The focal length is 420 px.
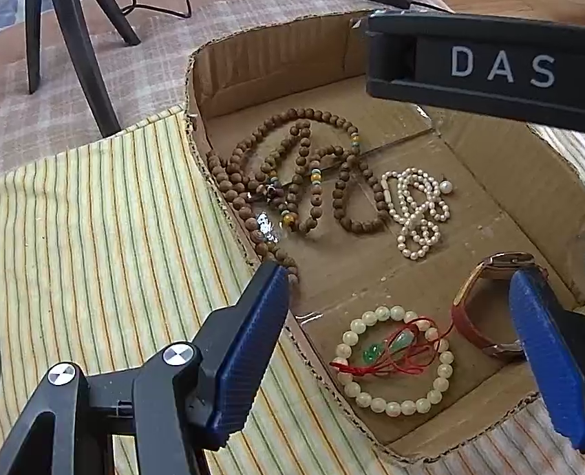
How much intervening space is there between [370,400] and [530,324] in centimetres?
12.0

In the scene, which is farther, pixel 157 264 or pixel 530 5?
pixel 530 5

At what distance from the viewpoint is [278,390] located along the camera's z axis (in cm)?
21.0

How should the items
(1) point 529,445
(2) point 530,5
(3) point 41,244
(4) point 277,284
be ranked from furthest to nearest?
(2) point 530,5, (3) point 41,244, (1) point 529,445, (4) point 277,284

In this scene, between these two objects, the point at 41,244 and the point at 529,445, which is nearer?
the point at 529,445

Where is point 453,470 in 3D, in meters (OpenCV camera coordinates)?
(0.073, 0.124, 0.183)

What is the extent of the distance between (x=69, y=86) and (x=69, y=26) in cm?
9.5

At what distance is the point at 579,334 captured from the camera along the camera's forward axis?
0.251 ft

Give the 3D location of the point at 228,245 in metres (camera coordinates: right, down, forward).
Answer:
(-0.038, 0.005, 0.253)

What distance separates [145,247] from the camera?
0.251 m

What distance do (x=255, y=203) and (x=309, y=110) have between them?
8.2cm

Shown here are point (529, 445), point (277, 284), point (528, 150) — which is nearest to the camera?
point (277, 284)

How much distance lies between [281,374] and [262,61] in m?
0.202

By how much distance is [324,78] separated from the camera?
1.017 feet

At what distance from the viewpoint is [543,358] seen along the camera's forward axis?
0.274 ft

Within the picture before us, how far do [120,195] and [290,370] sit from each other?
15.7 cm

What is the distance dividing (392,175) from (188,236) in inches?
5.38

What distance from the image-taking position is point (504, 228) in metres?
0.246

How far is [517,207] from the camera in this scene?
9.67 inches

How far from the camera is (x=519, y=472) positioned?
0.579 ft

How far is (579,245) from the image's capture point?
111 mm

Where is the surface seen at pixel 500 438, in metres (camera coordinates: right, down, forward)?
(0.100, 0.112, 0.188)

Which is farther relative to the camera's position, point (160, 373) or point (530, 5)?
point (530, 5)
